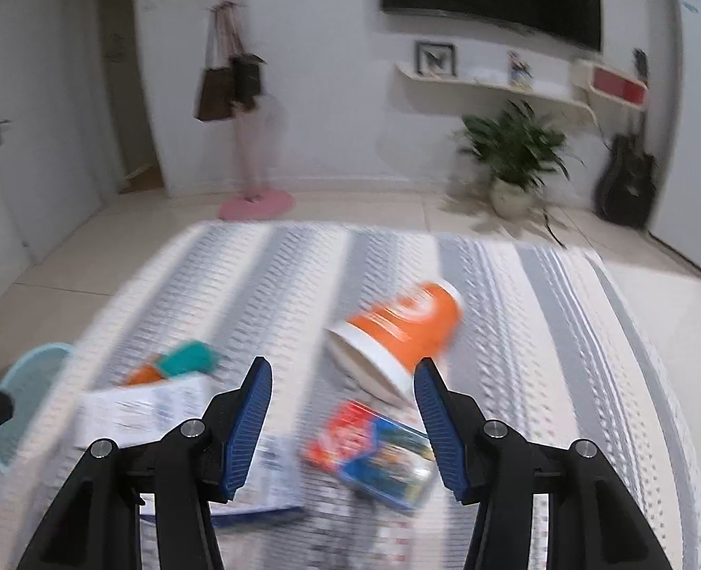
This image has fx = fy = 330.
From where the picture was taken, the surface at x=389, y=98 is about 52.8 in away.
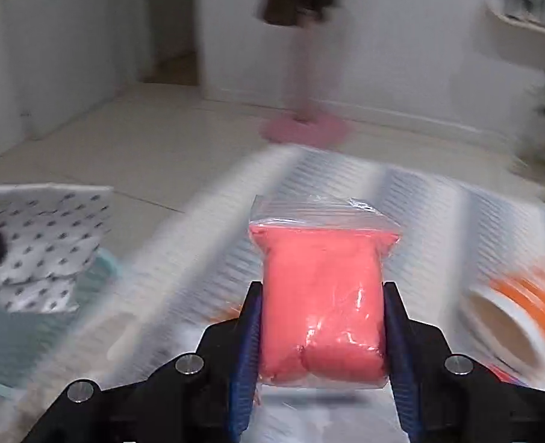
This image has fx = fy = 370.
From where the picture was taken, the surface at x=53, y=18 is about 63.6 in away.
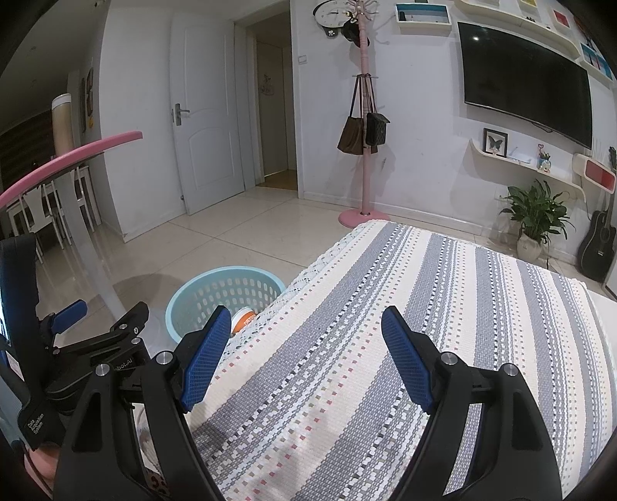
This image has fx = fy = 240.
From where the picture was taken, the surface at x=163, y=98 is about 55.2 in away.
